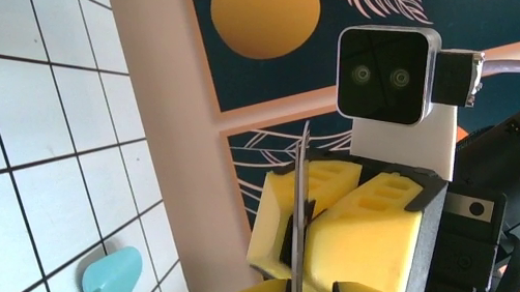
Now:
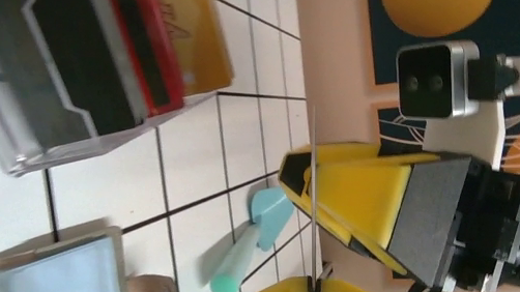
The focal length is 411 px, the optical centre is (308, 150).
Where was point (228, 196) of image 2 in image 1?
[46, 285]
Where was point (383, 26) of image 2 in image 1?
[219, 51]
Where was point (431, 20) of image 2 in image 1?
[266, 41]
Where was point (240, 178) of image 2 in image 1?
[62, 258]
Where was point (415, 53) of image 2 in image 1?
moved
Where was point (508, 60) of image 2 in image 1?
moved
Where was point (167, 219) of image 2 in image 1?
out of view
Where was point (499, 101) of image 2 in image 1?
moved
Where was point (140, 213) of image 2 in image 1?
out of view
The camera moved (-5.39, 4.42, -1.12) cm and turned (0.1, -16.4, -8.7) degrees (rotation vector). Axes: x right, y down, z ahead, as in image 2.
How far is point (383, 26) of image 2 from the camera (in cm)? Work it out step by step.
Same point in image 1: (219, 51)
Lens distortion: small
With the camera's turn undone = (219, 51) rotated by (-0.1, 16.4, 8.7) degrees = (353, 50)
Disparity in x = 353 − 383 = -30 px
Pixels from centre = 353 − 308 = 45 px
Depth = (focal length × move right − pixels from centre × move ahead) ÷ disparity = (411 × (-5.39) − 45 × (-1.12)) ÷ (-30) = (-2215.29 − (-50.4)) ÷ (-30) = -2164.89 ÷ (-30) = 72.2 cm
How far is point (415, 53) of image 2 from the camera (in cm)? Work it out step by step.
Same point in image 1: it moved, so can't triangulate
Depth ≈ 23.4 cm
